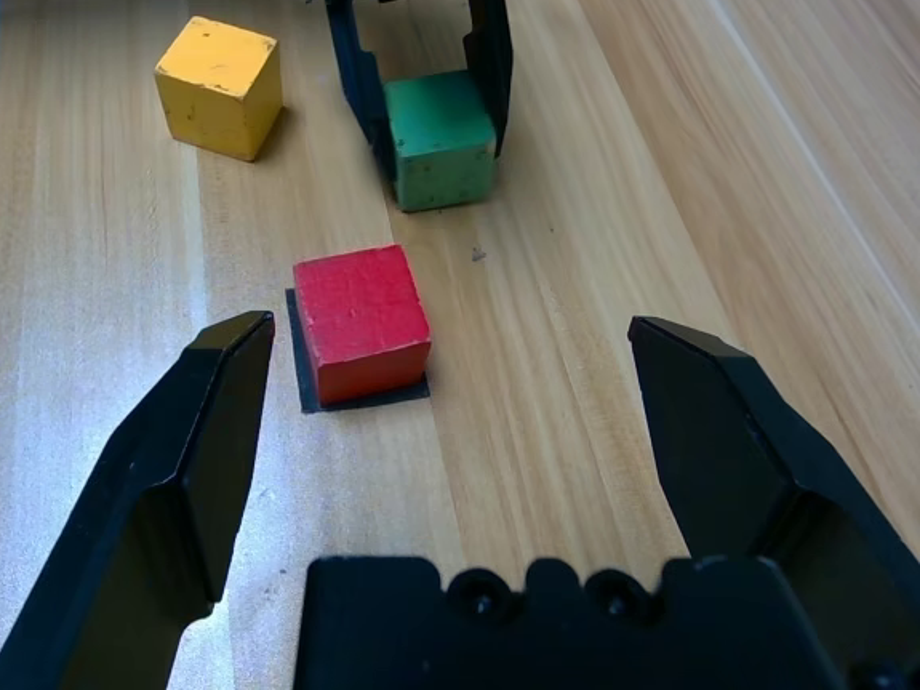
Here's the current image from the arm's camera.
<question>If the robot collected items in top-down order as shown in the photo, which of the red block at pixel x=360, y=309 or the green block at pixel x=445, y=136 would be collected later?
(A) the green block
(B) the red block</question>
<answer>B</answer>
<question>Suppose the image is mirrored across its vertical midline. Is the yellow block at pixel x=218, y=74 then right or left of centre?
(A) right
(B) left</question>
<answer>A</answer>
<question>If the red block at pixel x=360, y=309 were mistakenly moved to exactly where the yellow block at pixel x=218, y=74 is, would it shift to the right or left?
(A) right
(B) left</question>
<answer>B</answer>
